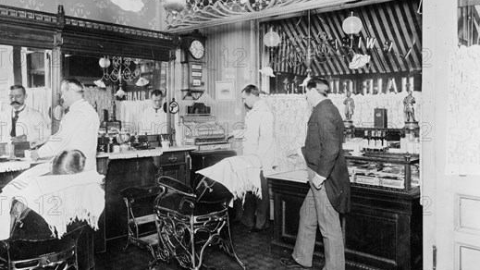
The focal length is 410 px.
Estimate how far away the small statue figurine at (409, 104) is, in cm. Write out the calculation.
Opposite edges: (409, 89), (409, 123)
Actual size ≈ 34.6 cm
Apparent size = 123 - 89 = 34 px
Depth = focal length × actual size / apparent size = 410 × 34.6 / 34 = 417.2 cm
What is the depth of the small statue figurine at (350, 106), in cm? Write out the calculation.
Opposite edges: (348, 91), (350, 121)
Actual size ≈ 36.0 cm
Apparent size = √((350 - 348)² + (121 - 91)²) = 30 px
Depth = focal length × actual size / apparent size = 410 × 36.0 / 30 = 492.0 cm
